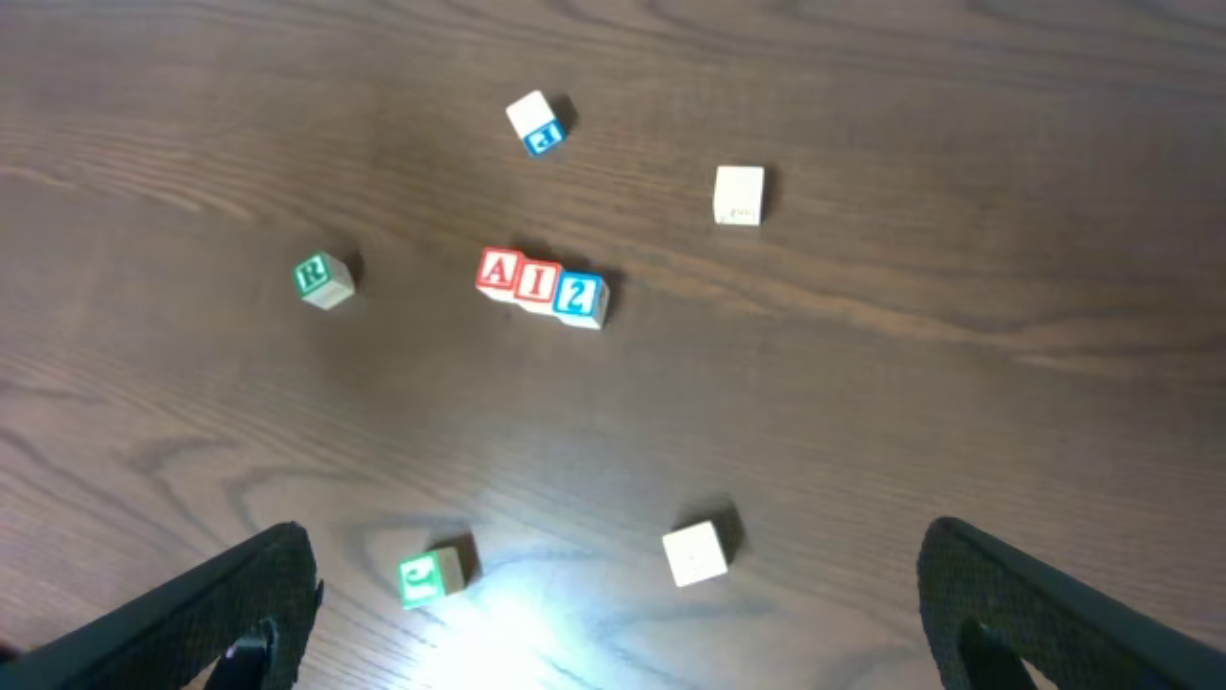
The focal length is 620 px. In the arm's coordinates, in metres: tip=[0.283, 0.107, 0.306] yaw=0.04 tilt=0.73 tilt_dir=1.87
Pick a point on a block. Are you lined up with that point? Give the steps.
Block: at (692, 545)
Spot straight below the gripper: (722, 532)
Gap right in the picture ≈ -0.016 m
Gap up in the picture ≈ -0.007 m
Picture right, in the arm's axes = (cos(yaw), sin(yaw)) = (cos(0.04), sin(0.04)) = (0.999, 0.040)
Picture up, in the arm's axes = (-sin(yaw), cos(yaw)) = (-0.040, 0.999)
Move = gap right * picture right + gap up * picture up = -0.016 * (0.999, 0.040) + (-0.007) * (-0.040, 0.999) = (-0.016, -0.008) m
Goal = tip + move = (0.283, 0.107) + (-0.016, -0.008) = (0.267, 0.099) m
Distance to move = sqrt((-0.016)^2 + (-0.008)^2) = 0.018 m
Lined up (within 0.02 m)? 0.018 < 0.02, so yes
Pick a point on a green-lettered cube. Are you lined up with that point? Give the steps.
Green-lettered cube: at (320, 275)
Spot straight below the gripper: (722, 532)
Gap right in the picture ≈ -0.290 m
Gap up in the picture ≈ 0.183 m
Picture right, in the arm's axes = (cos(yaw), sin(yaw)) = (cos(0.04), sin(0.04)) = (0.999, 0.040)
Picture up, in the arm's axes = (-sin(yaw), cos(yaw)) = (-0.040, 0.999)
Move = gap right * picture right + gap up * picture up = -0.290 * (0.999, 0.040) + 0.183 * (-0.040, 0.999) = (-0.297, 0.171) m
Goal = tip + move = (0.283, 0.107) + (-0.297, 0.171) = (-0.014, 0.278) m
Distance to move = sqrt((-0.297)^2 + 0.171^2) = 0.343 m
Lined up (within 0.02 m)? 0.343 >= 0.02, so no
